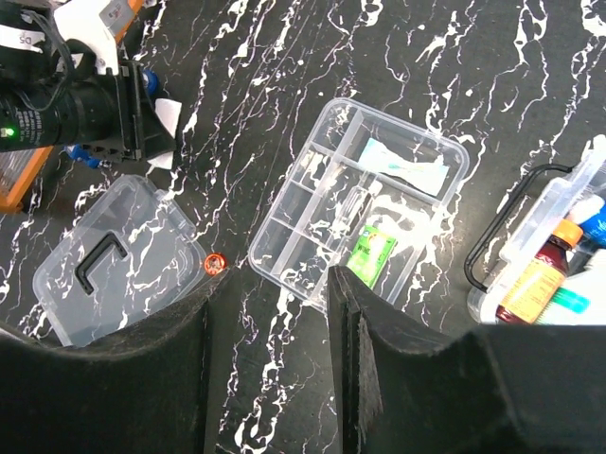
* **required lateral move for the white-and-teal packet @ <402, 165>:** right
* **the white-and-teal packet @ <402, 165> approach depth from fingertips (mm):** 209
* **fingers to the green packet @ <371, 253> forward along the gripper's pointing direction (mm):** 129
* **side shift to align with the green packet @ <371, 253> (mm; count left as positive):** -76
